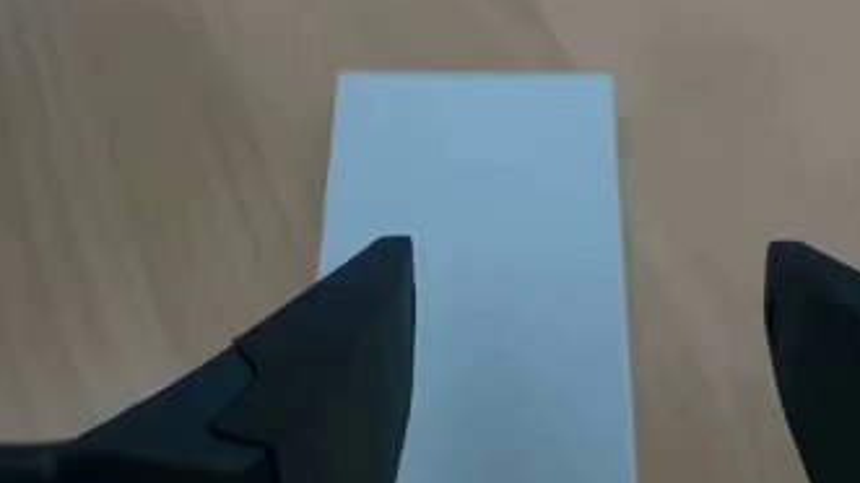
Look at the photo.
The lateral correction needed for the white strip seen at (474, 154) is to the left.
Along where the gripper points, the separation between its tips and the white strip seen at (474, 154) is 5.2cm.
